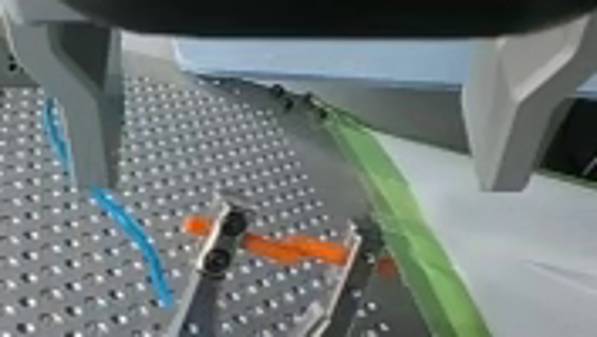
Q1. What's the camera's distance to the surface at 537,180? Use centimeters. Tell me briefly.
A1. The depth of the surface at 537,180 is 88.8 cm.

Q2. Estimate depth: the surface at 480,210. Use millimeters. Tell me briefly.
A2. The distance from the camera to the surface at 480,210 is 761 mm.

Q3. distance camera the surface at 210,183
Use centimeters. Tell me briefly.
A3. The surface at 210,183 appears at a camera distance of 61.9 cm.

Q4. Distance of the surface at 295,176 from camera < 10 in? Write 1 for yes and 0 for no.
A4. 0

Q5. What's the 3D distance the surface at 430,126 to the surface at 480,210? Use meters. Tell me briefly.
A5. The straight-line distance between the surface at 430,126 and the surface at 480,210 is 0.168 m.

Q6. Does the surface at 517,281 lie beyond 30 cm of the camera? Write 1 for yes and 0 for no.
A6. 1

